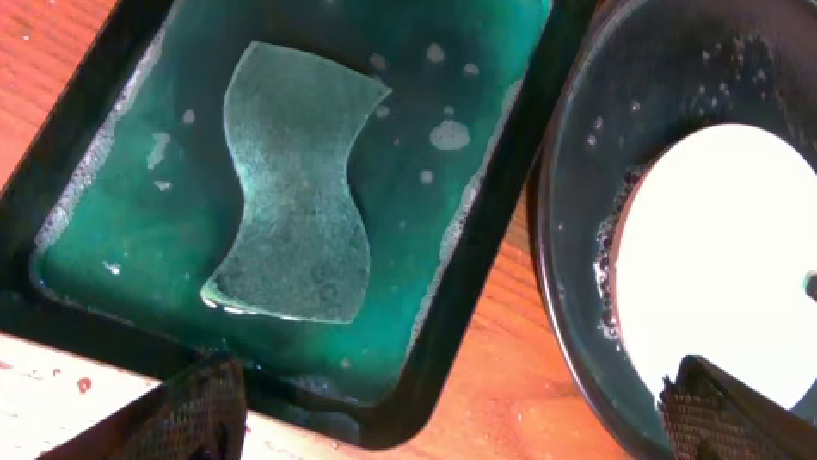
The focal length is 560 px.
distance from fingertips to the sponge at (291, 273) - 7 in
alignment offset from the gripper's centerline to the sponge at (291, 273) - 3 in to the left and 3 in down
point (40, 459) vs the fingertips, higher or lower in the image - lower
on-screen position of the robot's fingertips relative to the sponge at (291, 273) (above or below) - below
